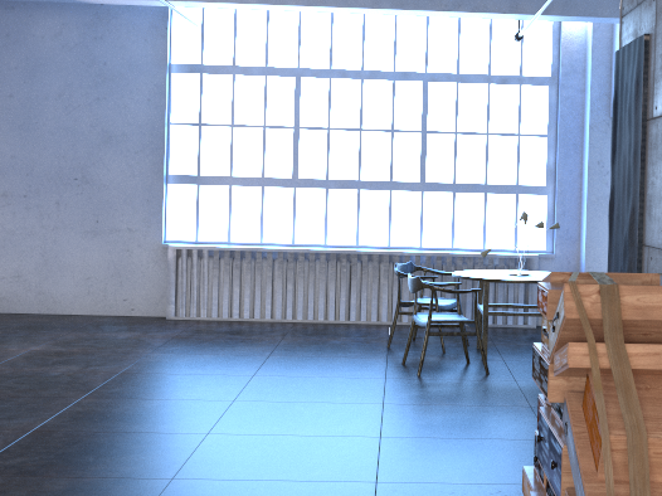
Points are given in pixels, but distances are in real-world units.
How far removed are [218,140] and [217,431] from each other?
6.59 metres

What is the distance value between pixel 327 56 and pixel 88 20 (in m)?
2.81

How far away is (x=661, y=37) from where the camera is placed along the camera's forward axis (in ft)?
18.7

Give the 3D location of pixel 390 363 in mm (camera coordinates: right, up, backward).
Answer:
(553, -1052, -10259)

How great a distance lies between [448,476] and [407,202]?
7342mm

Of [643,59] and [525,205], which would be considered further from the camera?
[525,205]

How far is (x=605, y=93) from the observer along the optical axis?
12.7m

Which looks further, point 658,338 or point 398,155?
point 398,155

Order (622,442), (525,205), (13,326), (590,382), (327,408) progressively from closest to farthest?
1. (622,442)
2. (590,382)
3. (327,408)
4. (13,326)
5. (525,205)

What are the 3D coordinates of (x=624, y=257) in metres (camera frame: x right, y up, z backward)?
(1.70, -0.06, -6.32)

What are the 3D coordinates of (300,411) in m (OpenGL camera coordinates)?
(-0.21, -1.16, -8.06)

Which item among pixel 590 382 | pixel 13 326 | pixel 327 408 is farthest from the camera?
pixel 13 326

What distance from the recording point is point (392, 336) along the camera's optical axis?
11.3m

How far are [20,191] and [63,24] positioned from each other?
202cm

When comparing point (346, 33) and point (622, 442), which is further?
point (346, 33)

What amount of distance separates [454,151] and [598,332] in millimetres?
9591

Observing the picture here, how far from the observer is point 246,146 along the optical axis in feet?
44.2

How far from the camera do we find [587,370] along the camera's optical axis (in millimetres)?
3740

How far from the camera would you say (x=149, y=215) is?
13.5 meters

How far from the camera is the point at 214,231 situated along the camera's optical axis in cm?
1354

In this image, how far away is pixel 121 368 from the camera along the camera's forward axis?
982 centimetres

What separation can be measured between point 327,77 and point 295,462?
7.52m

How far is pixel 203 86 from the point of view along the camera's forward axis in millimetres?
13459
